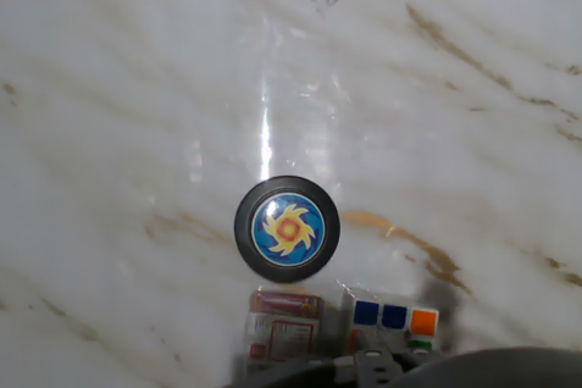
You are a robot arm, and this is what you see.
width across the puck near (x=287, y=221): 7.2 centimeters.
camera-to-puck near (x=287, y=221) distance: 37.4 centimeters.
